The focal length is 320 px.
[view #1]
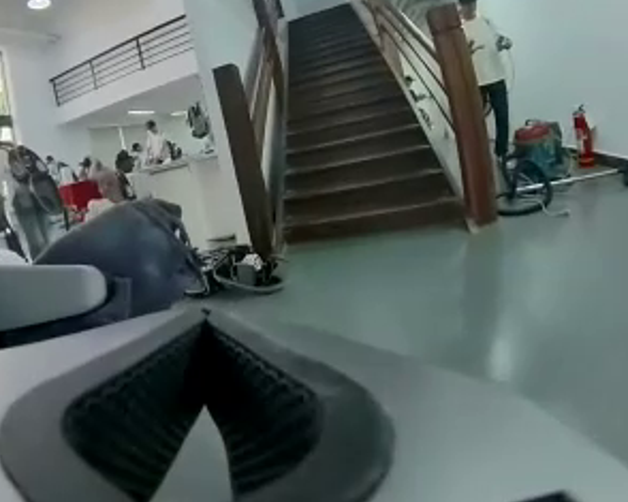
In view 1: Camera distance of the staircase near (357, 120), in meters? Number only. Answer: 2.79
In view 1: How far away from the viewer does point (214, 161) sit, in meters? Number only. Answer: 2.19
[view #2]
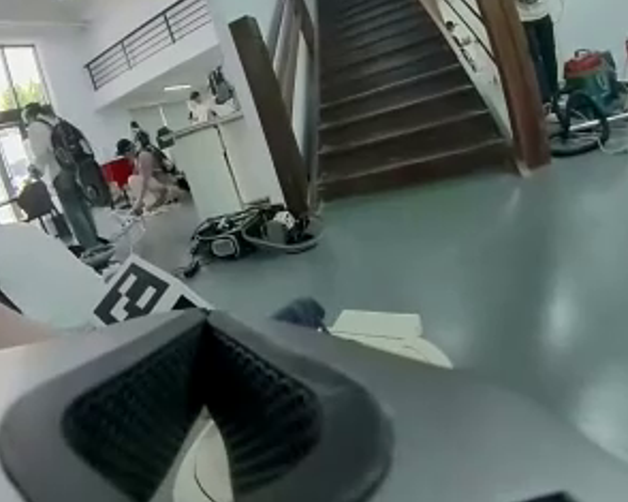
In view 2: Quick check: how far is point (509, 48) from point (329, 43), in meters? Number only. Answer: 2.16
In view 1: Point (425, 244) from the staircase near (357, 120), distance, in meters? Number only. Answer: 1.42
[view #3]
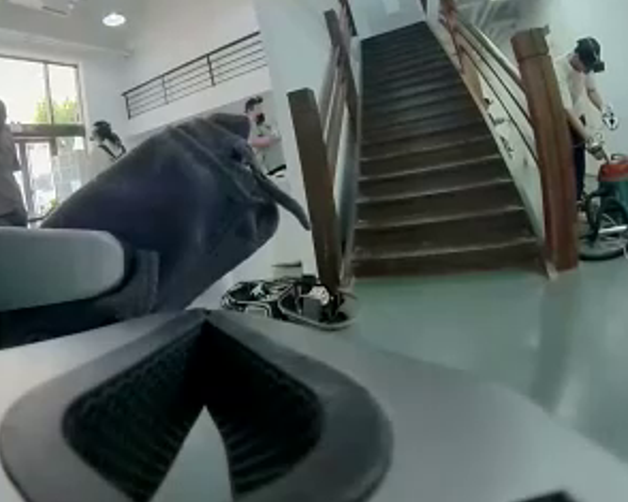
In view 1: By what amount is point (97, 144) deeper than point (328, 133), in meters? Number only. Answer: 3.96
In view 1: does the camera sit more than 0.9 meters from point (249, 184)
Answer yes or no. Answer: Yes.
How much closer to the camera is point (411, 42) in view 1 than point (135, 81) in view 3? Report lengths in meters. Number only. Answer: 3.85
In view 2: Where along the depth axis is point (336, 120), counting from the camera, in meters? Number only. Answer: 2.41
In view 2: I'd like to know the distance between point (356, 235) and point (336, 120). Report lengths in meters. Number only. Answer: 1.22
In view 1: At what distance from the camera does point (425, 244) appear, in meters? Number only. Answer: 1.92
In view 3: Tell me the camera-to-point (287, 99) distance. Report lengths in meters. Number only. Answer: 1.95
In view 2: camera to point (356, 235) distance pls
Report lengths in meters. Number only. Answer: 1.61
